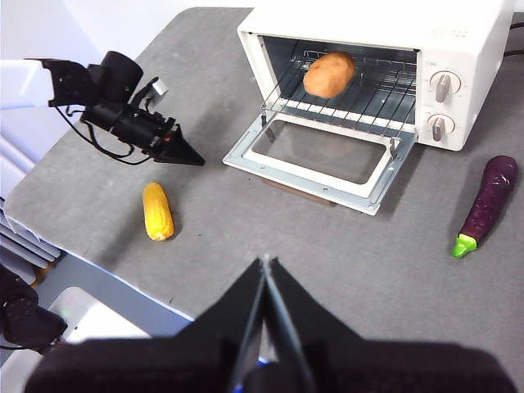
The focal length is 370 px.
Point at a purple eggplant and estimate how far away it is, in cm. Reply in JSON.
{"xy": [501, 171], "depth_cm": 50.8}
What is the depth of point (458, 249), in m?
0.492
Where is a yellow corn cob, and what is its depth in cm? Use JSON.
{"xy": [157, 214], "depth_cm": 64.4}
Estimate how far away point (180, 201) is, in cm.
69.9
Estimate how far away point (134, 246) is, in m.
0.666
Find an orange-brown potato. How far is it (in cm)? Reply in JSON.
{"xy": [330, 73], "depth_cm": 57.5}
